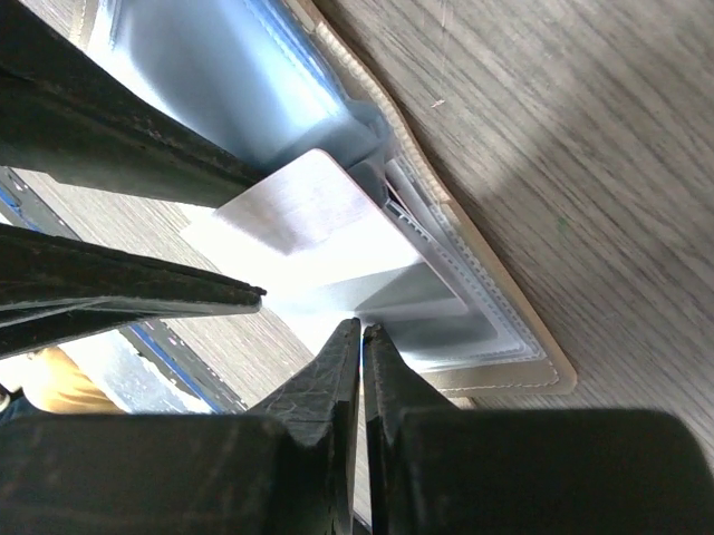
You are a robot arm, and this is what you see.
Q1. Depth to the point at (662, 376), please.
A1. Around 4.0 inches.

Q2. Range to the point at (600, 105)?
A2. Looks like 3.0 inches.

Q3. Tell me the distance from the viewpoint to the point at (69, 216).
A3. I'd estimate 11.9 inches.

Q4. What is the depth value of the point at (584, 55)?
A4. Somewhere near 2.9 inches.

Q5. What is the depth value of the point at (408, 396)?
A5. 3.4 inches.

